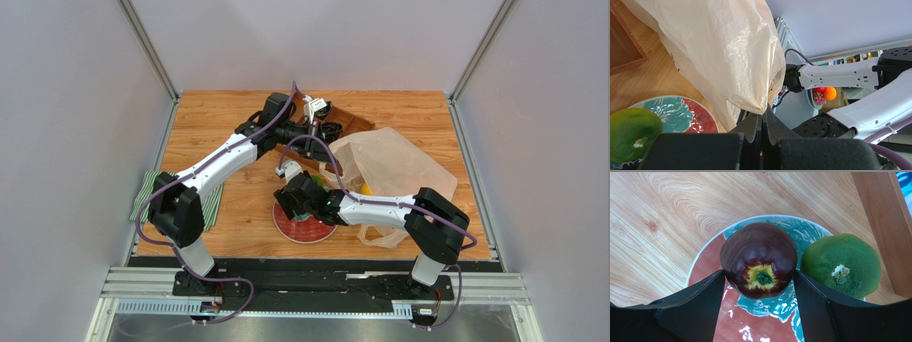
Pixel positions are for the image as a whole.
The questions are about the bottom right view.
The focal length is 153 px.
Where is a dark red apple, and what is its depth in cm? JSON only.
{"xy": [759, 262], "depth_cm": 11.5}
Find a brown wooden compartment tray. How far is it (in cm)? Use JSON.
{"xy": [883, 221], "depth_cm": 18.5}
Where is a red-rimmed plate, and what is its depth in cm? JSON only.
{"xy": [751, 324], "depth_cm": 19.7}
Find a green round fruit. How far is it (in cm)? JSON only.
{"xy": [841, 264], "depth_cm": 13.1}
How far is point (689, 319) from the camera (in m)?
0.079
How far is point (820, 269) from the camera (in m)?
0.139
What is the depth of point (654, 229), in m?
0.205
